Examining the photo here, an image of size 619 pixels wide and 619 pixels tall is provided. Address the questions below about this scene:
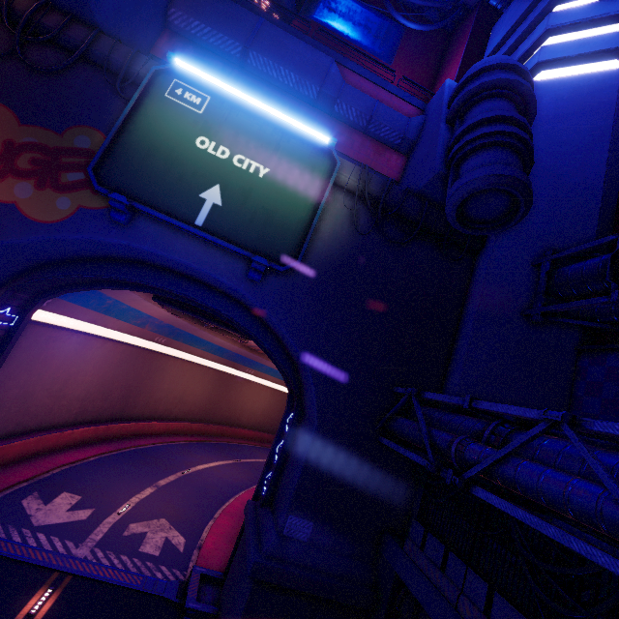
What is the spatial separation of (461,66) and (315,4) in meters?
14.8

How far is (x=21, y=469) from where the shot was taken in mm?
16828

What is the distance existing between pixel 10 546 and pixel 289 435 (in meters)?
11.3

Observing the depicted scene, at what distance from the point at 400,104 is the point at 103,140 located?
14875mm

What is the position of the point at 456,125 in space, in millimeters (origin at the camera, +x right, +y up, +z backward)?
(6173, 7711, -12953)

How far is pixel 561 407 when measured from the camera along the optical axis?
10.4m

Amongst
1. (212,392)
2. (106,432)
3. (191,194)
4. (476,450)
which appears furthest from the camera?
(212,392)

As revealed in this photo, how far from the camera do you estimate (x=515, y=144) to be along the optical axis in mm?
10469

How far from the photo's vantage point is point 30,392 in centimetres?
1725

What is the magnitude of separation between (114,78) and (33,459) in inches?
815

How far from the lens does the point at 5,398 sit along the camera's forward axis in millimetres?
15773

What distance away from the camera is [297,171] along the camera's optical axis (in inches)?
477

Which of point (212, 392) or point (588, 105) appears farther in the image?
point (212, 392)

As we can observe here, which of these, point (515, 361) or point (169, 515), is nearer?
point (515, 361)

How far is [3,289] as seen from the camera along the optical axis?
12.0 metres

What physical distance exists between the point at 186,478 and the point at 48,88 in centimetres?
2453

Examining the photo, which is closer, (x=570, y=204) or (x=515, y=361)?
(x=515, y=361)

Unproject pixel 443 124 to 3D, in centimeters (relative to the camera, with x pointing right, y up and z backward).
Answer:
(588, 813, -1359)

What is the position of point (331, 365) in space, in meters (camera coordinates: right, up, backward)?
(0.83, -2.13, -11.86)

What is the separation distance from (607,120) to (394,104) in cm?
955

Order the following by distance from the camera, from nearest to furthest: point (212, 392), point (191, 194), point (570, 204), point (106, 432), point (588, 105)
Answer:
1. point (191, 194)
2. point (570, 204)
3. point (588, 105)
4. point (106, 432)
5. point (212, 392)

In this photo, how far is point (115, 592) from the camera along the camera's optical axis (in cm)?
1173

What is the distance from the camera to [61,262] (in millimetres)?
12516
